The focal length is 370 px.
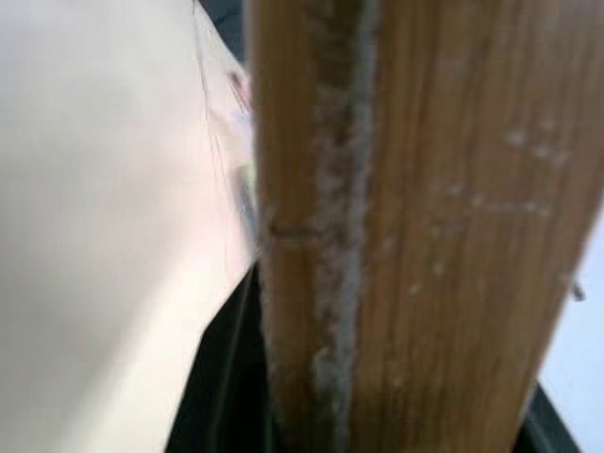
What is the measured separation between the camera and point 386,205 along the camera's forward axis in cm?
4.5

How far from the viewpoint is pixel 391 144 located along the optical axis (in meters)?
0.042

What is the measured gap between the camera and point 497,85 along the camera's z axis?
1.50 inches

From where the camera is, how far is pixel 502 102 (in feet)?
0.128

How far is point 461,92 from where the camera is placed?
0.038 m

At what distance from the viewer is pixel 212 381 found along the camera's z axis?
0.060m

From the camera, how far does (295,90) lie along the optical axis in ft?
0.131

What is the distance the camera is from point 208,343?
0.067 meters

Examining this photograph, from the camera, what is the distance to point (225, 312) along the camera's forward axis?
0.233ft
